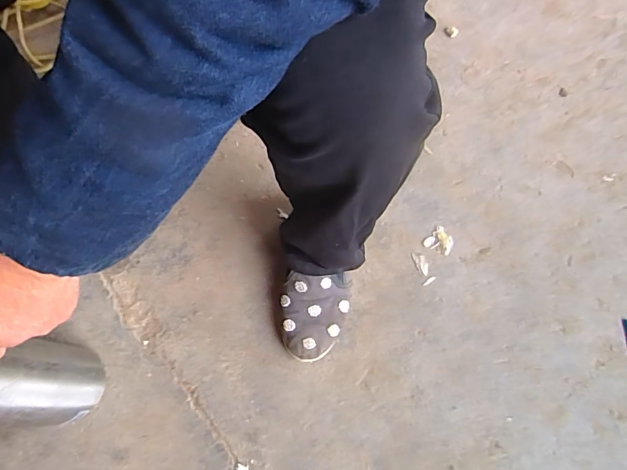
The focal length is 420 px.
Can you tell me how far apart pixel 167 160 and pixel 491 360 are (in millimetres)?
490

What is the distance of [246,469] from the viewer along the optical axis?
18.77 inches

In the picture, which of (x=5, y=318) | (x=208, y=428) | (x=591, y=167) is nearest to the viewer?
(x=5, y=318)

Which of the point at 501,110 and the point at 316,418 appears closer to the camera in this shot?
the point at 316,418

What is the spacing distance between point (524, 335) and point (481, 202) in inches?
7.89

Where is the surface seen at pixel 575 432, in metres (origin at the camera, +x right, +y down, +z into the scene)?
(0.311, 0.235, 0.515)

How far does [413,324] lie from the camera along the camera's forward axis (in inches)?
21.98

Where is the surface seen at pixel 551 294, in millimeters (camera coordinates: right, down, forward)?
(323, 81, 588)

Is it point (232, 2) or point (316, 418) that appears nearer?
point (232, 2)

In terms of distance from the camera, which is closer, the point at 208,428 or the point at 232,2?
the point at 232,2

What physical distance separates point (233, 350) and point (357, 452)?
0.190 metres

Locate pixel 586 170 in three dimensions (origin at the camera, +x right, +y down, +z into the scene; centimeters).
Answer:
(42.8, -10.2, 68.5)

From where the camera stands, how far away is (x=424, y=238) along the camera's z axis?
0.611 meters

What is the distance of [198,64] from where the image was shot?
165mm

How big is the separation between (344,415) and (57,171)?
0.427m

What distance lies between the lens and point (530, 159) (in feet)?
2.240

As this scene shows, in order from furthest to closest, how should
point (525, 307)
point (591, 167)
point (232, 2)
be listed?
1. point (591, 167)
2. point (525, 307)
3. point (232, 2)

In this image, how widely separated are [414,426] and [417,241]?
243mm

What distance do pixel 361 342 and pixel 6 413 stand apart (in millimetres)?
377

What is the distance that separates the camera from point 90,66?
0.567 feet

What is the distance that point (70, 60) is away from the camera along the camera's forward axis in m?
0.175

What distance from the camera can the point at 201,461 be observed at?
1.571 ft

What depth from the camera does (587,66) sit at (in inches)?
30.80
